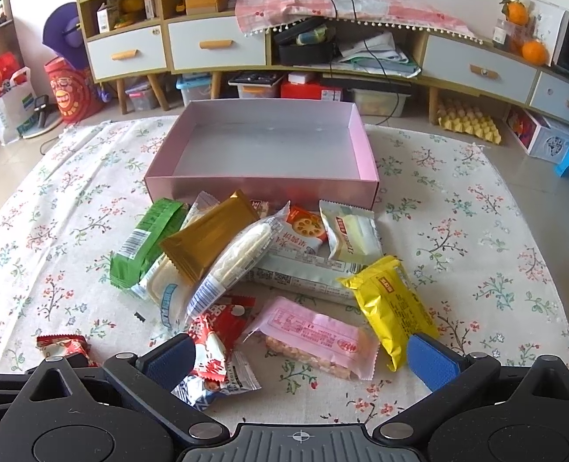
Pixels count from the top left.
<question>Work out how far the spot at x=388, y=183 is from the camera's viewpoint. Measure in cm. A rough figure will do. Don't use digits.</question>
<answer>Forty centimetres.</answer>
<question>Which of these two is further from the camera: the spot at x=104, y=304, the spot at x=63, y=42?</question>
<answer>The spot at x=63, y=42.</answer>
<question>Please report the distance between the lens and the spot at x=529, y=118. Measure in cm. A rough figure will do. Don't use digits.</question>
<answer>One hundred five centimetres.</answer>
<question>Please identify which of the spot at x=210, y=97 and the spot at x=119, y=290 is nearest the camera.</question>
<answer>The spot at x=119, y=290.</answer>
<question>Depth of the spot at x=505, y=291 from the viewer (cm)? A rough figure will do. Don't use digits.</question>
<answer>Twenty-eight centimetres.</answer>
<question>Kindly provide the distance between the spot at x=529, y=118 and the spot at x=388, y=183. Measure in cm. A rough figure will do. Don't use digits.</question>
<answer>One hundred twenty-one centimetres.</answer>
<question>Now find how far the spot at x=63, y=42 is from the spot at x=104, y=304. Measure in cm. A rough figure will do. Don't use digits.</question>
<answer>One hundred forty-two centimetres.</answer>
